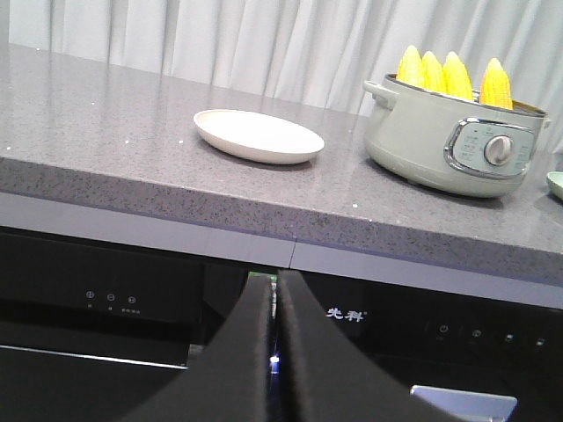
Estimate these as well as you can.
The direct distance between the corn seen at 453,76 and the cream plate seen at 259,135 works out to 14 inches.
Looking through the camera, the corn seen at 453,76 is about 29 inches away.
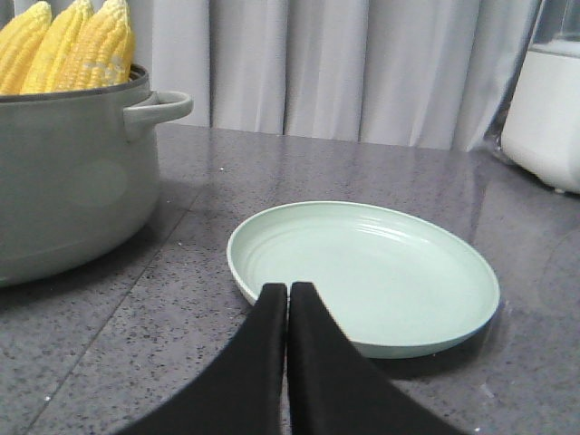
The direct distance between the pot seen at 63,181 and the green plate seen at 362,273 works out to 9 inches.
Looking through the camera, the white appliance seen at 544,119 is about 23 inches away.
